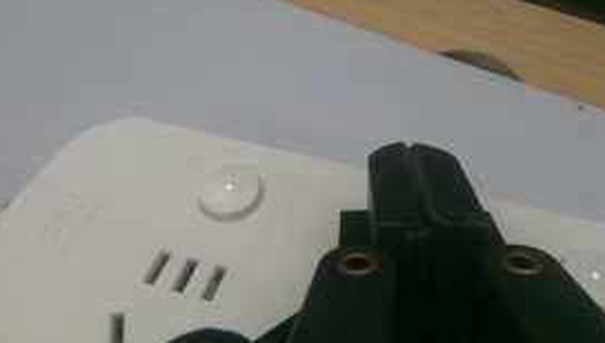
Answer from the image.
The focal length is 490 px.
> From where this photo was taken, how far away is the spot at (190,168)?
Estimated at 0.121 m.
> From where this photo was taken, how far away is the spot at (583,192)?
Estimated at 0.153 m.
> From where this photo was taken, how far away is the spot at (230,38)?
Estimated at 0.204 m.
